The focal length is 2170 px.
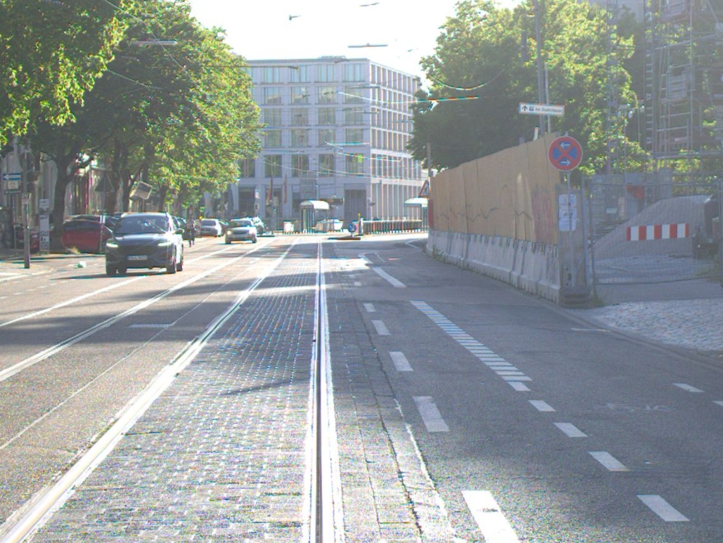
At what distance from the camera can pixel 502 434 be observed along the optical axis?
47.2ft

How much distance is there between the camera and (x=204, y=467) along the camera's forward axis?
12571 mm

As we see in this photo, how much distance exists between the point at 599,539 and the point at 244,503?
6.84ft

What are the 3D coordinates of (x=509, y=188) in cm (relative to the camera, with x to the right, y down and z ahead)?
(375, -209, 5519)

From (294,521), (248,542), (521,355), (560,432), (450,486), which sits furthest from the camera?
(521,355)

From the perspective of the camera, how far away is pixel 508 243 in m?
55.2

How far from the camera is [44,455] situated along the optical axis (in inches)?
529

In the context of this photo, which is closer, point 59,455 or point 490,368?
point 59,455

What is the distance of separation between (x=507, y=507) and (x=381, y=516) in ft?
2.24

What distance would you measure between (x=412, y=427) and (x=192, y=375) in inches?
246

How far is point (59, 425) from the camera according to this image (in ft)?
50.1

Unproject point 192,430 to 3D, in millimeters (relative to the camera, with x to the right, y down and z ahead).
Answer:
(-1157, 1078, 14900)

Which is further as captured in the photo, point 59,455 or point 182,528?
point 59,455

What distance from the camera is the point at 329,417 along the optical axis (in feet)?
51.6

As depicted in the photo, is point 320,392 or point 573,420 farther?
point 320,392

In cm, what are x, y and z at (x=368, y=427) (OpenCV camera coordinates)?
(5, 107, 1489)

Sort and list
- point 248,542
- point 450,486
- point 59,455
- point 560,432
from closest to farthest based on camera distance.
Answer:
point 248,542 → point 450,486 → point 59,455 → point 560,432

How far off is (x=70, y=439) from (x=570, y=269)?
26.3 m

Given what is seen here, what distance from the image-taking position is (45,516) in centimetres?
1090

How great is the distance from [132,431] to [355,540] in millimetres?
5406

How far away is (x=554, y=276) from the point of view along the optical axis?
138 feet

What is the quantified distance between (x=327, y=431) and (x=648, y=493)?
3.90 m

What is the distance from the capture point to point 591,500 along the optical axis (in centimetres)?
1109
